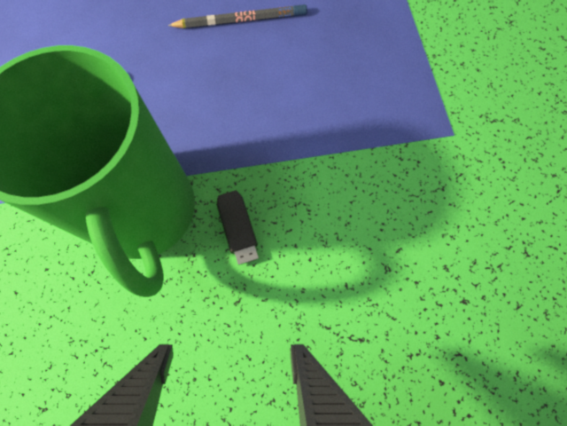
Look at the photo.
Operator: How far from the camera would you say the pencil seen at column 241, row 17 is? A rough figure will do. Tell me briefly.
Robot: Looks like 30 centimeters.
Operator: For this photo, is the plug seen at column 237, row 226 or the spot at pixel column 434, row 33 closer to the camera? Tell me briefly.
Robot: The plug seen at column 237, row 226 is nearer the lens.
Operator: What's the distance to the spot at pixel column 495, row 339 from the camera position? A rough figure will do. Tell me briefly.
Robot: Estimated at 24 centimeters.
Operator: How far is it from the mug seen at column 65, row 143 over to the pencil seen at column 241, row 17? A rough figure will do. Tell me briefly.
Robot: Best guess: 18 centimeters.
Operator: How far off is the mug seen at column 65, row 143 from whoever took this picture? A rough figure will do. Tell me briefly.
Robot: Roughly 21 centimeters from the viewpoint.
